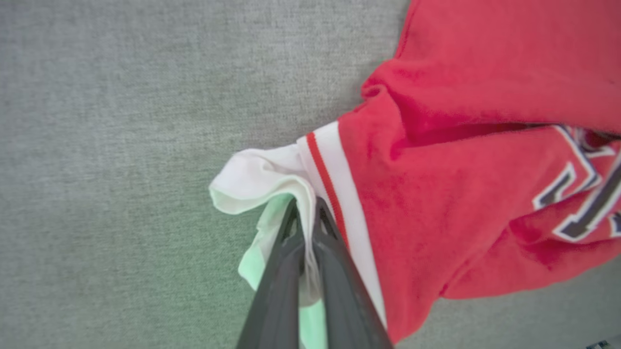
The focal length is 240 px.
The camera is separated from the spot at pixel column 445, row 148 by 10 centimetres.
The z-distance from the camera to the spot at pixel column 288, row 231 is 8 centimetres.
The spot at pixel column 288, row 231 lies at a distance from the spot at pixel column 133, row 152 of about 8 centimetres.
